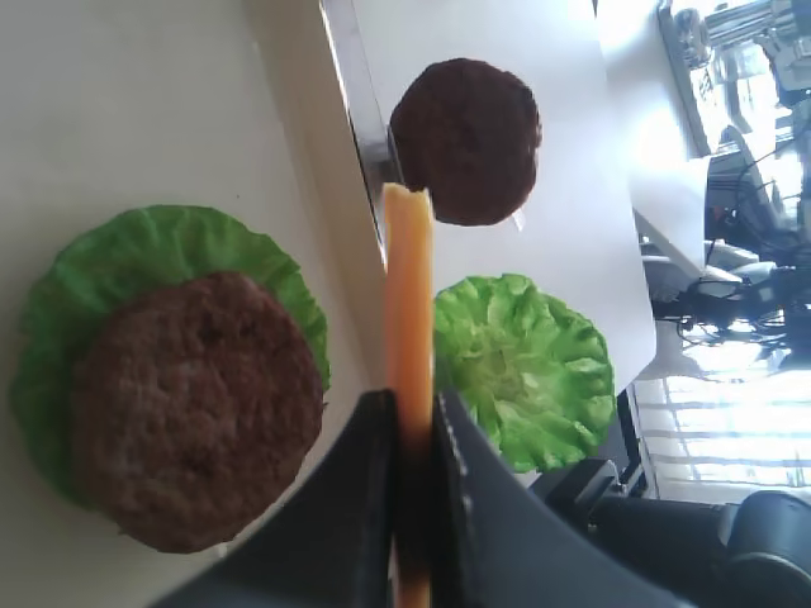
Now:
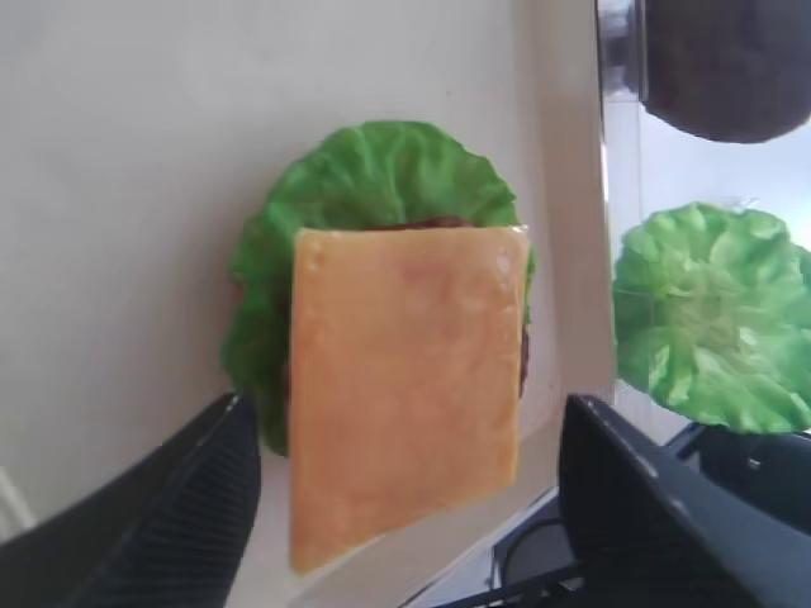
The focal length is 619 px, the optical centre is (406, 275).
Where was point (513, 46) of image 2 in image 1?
[290, 159]
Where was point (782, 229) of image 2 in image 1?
[530, 284]
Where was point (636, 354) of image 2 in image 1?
hidden
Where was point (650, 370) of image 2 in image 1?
hidden
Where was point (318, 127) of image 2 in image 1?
[112, 215]
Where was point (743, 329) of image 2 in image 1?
[525, 375]
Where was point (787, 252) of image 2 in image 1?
[538, 301]
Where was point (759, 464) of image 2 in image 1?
[596, 527]
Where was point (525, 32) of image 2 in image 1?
[299, 149]
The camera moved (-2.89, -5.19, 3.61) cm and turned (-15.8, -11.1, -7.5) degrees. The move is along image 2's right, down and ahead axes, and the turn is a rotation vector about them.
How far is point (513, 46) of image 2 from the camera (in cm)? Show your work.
Same point in image 1: (290, 159)
Lens distortion: small
Without the rotation = (290, 159) rotated by (15.8, 11.1, 7.5) degrees = (436, -37)
Parallax in y = -37 − 46 = -83 px
Pixels from centre = -37 − 275 = -312 px
Depth = (focal length × move down − pixels from centre × move ahead) ÷ parallax = (619 × (-5.19) − (-312) × 3.61) ÷ (-83) = (-3212.61 − (-1126.32)) ÷ (-83) = -2086.29 ÷ (-83) = 25.1 cm
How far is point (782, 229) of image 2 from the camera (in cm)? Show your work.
Same point in image 1: (530, 284)
Lens distortion: small
Without the rotation = (530, 284) rotated by (15.8, 11.1, 7.5) degrees = (678, 131)
Parallax in x = 678 − 782 = -104 px
Pixels from centre = 678 − 406 = 272 px
Depth = (focal length × move right − pixels from centre × move ahead) ÷ parallax = (619 × (-2.89) − 272 × 3.61) ÷ (-104) = (-1788.91 − 981.92) ÷ (-104) = -2770.83 ÷ (-104) = 26.6 cm
